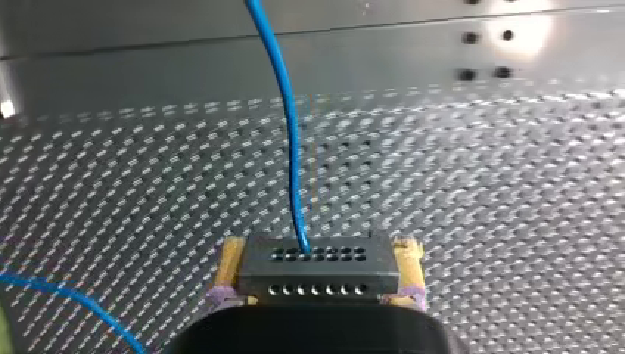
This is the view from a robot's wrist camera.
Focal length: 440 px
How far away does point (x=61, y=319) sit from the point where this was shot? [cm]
I'd estimate 49.7 centimeters.
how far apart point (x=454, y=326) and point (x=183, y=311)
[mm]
Approximately 295 millimeters.
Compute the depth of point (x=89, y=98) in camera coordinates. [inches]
16.0 inches, roughly.
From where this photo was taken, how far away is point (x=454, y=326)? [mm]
Around 482 millimeters.
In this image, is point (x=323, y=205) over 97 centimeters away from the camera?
Nope.
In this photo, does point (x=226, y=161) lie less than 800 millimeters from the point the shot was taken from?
Yep.
